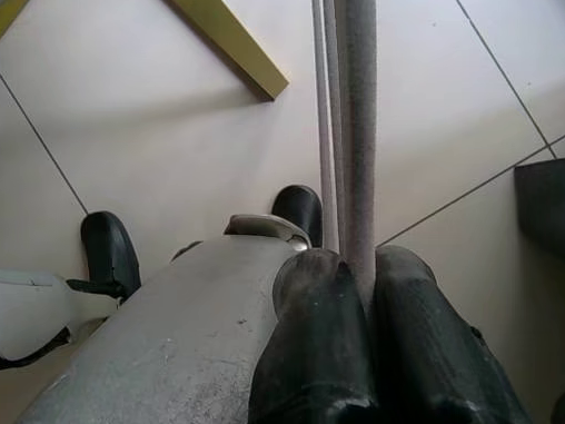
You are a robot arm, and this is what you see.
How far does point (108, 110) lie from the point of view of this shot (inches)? 23.9 in from the camera.
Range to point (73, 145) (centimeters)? That's 62.1 cm.
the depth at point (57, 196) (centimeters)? 63.9 cm or so.
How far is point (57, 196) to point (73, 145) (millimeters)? Approximately 79 mm.
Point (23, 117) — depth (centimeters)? Depth: 61.9 cm.
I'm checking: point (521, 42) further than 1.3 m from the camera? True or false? False
